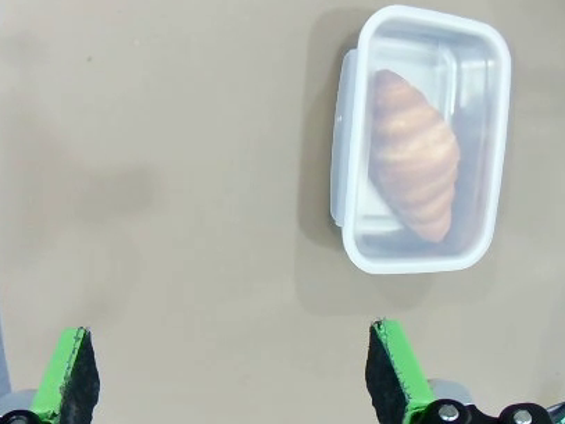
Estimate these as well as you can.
the point at 31,339 camera range ... 37.0 cm.
nearest pick (the point at 125,259, the point at 528,195) ... The point at 125,259.
the point at 258,300 compared to the point at 13,10, nearer ... The point at 13,10.
the point at 132,374 z-depth ... 39.9 cm.
the point at 476,221 observed depth ... 41.3 cm.
